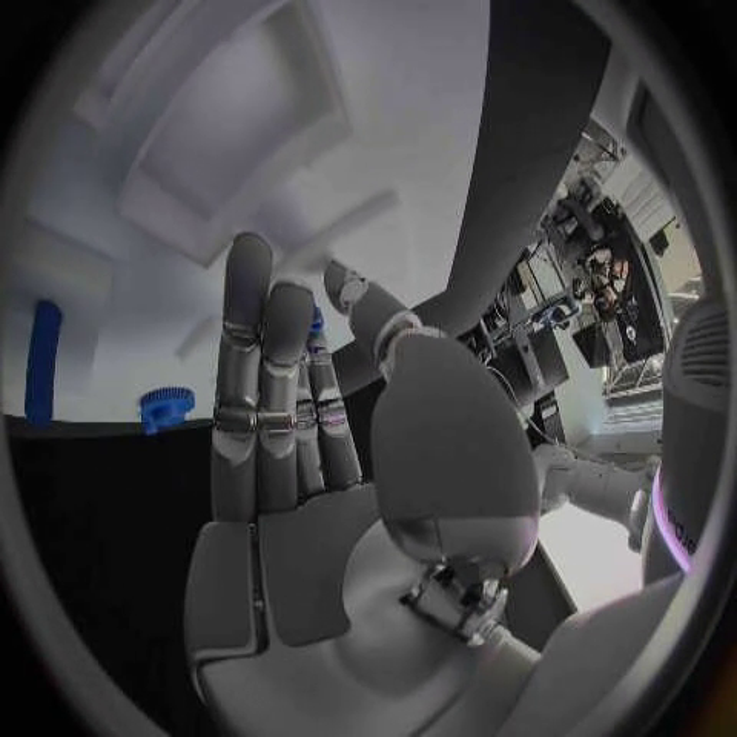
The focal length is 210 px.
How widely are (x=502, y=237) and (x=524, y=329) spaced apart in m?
1.073

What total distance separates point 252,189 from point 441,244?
0.149 m

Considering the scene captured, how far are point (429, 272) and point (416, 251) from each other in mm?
47

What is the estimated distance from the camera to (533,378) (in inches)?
35.33

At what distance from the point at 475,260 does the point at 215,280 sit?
0.255 meters

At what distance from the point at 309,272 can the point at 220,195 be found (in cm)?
6.8

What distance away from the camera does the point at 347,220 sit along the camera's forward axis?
10.2 centimetres

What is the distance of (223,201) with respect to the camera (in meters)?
0.062

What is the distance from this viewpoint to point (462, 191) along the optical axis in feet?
0.370

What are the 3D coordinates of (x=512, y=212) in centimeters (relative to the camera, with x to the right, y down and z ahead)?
(14.5, -12.1, 15.0)

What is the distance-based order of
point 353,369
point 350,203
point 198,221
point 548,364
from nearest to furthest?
1. point 198,221
2. point 350,203
3. point 353,369
4. point 548,364

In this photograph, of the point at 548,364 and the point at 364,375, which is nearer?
the point at 364,375

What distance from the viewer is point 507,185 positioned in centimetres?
11.6

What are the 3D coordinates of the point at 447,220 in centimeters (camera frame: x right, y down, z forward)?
(6.3, -8.9, 13.5)

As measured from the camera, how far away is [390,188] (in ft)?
0.310

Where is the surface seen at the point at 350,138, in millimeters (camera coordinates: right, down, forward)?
(-6, -75, 65)

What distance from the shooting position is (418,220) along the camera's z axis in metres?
0.124

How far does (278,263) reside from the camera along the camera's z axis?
106 millimetres

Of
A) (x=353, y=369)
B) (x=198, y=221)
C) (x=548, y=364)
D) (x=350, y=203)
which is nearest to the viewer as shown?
(x=198, y=221)

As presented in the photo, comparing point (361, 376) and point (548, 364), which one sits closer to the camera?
point (361, 376)

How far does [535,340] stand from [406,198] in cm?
131.4

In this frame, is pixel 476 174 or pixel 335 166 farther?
pixel 476 174

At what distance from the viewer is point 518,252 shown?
9.24 inches
